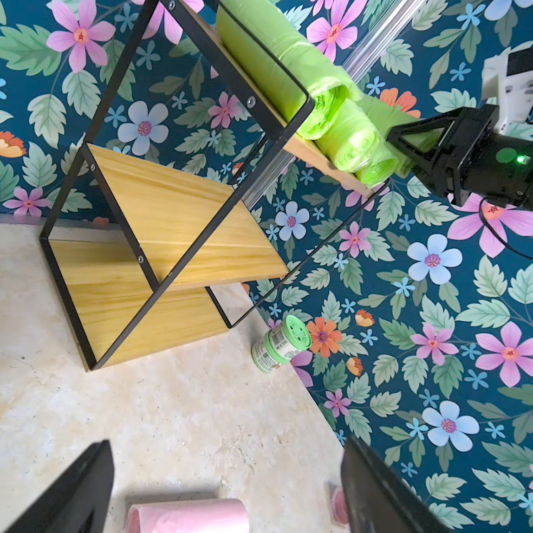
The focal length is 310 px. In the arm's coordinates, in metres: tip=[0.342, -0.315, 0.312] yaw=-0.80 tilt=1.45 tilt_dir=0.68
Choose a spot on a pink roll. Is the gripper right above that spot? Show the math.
Pink roll: at (181, 529)
Going straight down, the gripper lands: below the picture
Error right in the picture ≈ 0.128 m
Error up in the picture ≈ 0.072 m
Picture right, in the arm's axes = (cos(yaw), sin(yaw)) = (cos(-0.80), sin(-0.80)) = (0.697, -0.717)
Picture up, in the arm's axes = (-sin(yaw), cos(yaw)) = (0.717, 0.697)
Move = error right * picture right + error up * picture up = 0.128 * (0.697, -0.717) + 0.072 * (0.717, 0.697) = (0.141, -0.042) m
Goal = tip + move = (0.342, -0.315) + (0.141, -0.042) = (0.483, -0.357) m
Distance to move = sqrt(0.141^2 + (-0.042)^2) = 0.147 m
Lined up (within 0.02 m)? 0.147 >= 0.02, so no
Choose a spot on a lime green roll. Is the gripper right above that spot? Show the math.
Lime green roll: at (348, 144)
Going straight down, the gripper lands: below the picture
Error right in the picture ≈ 0.067 m
Error up in the picture ≈ 0.250 m
Picture right, in the arm's axes = (cos(yaw), sin(yaw)) = (cos(-0.80), sin(-0.80)) = (0.697, -0.717)
Picture up, in the arm's axes = (-sin(yaw), cos(yaw)) = (0.717, 0.697)
Move = error right * picture right + error up * picture up = 0.067 * (0.697, -0.717) + 0.250 * (0.717, 0.697) = (0.226, 0.126) m
Goal = tip + move = (0.342, -0.315) + (0.226, 0.126) = (0.568, -0.189) m
Distance to move = sqrt(0.226^2 + 0.126^2) = 0.259 m
Lined up (within 0.02 m)? 0.259 >= 0.02, so no
